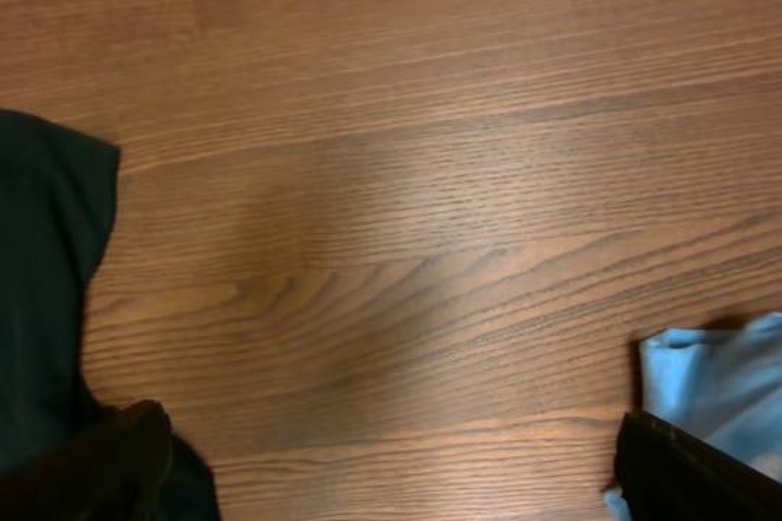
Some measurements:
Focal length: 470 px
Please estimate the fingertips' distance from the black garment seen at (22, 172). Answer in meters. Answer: Around 0.338 meters, I'd say.
